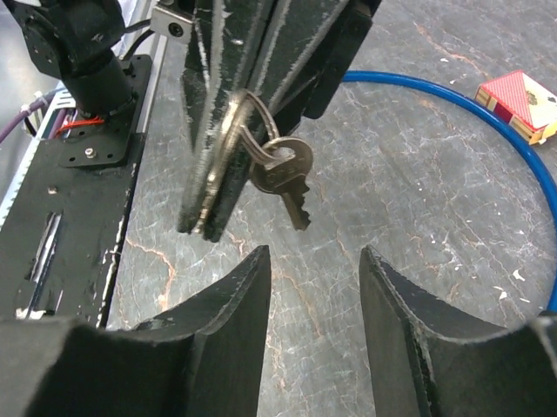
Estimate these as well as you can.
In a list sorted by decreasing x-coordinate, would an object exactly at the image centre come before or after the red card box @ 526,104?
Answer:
after
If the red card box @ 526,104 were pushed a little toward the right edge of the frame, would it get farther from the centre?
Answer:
yes
